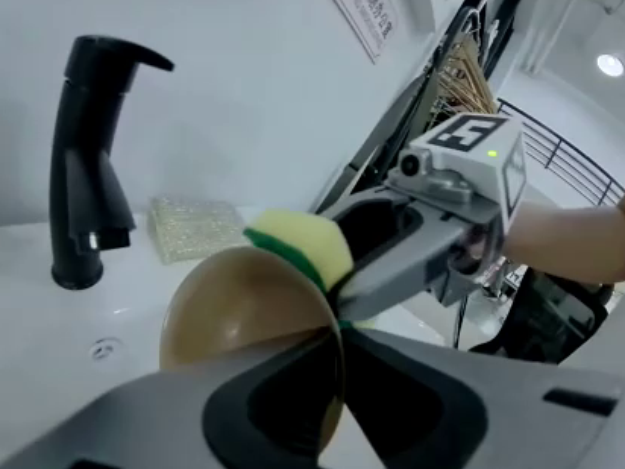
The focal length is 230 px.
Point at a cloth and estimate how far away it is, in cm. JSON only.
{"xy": [302, 245], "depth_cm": 10.6}
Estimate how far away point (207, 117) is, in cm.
25.1
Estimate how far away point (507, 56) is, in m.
3.60
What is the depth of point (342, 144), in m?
0.53
